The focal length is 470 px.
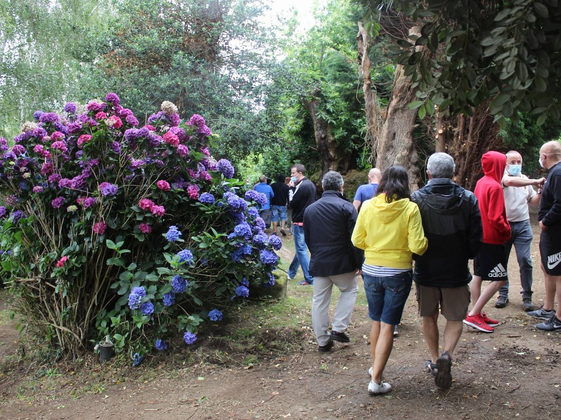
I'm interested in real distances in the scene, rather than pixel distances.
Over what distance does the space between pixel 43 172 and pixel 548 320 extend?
19.1ft

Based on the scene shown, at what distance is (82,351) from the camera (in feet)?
17.4

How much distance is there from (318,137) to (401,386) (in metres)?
13.3

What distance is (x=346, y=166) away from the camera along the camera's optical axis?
16.9m

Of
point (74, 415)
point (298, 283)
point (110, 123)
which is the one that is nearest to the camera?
point (74, 415)

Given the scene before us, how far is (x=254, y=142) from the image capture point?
12.0 metres

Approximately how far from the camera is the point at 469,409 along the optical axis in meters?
3.49

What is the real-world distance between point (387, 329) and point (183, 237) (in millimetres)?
2657

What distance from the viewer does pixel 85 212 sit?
5.08 metres

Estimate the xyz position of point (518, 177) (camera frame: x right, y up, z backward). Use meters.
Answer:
(2.78, 0.38, -5.51)

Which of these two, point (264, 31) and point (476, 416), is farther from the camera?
point (264, 31)

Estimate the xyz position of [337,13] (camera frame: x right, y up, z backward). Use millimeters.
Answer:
(2688, 9294, -22298)

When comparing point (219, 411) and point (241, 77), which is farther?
point (241, 77)

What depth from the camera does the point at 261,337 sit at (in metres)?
5.23

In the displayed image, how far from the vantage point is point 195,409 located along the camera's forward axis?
3929 mm

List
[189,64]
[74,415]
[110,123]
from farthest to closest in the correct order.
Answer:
[189,64] > [110,123] > [74,415]

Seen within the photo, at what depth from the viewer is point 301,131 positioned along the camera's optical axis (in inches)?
701

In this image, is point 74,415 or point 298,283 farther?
point 298,283

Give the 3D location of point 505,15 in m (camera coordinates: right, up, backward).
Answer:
(1.21, 1.05, -2.53)

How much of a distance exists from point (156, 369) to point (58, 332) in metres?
1.39

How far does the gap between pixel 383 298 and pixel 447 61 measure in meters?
1.88

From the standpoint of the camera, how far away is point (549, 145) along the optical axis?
5088mm

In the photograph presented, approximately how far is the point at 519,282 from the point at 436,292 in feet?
16.1
